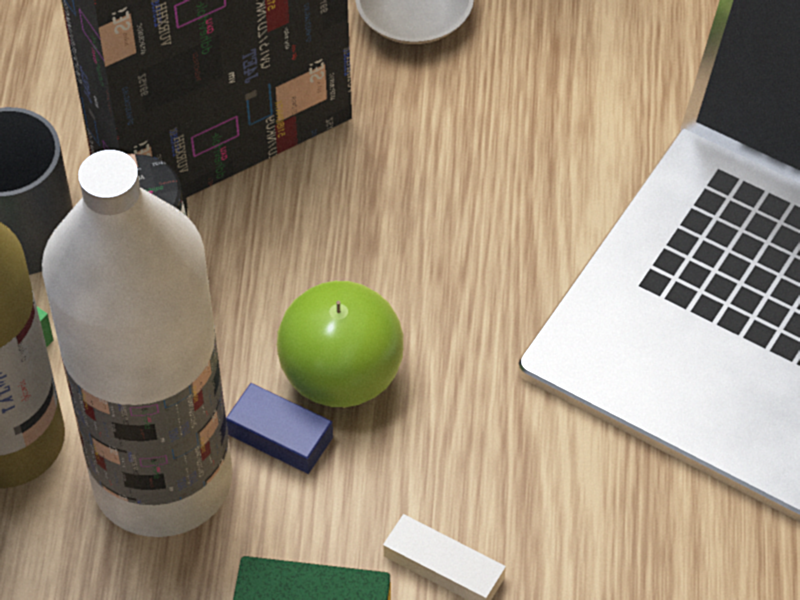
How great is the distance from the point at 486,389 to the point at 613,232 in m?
0.143

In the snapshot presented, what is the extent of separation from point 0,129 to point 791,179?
0.523 m

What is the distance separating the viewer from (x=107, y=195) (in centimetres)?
122.0

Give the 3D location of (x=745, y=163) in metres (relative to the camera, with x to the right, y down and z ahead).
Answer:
(0.232, -0.091, 1.603)

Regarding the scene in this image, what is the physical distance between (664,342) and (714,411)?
5.9 centimetres

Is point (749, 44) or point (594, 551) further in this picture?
point (749, 44)

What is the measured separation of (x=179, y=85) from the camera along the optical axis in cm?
150.9

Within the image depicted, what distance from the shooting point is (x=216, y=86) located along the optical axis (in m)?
1.531

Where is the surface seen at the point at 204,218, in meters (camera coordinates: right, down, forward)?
(-0.130, -0.054, 1.595)

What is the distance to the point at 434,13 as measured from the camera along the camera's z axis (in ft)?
5.539

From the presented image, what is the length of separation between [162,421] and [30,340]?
0.319 ft

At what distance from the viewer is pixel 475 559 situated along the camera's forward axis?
1435 mm

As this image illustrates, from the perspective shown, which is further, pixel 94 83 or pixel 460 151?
pixel 460 151

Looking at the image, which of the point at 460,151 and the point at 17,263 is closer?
the point at 17,263

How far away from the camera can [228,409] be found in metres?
1.512

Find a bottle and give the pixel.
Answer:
[139,352]

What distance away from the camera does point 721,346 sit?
1.522 meters

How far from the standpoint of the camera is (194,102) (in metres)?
1.531
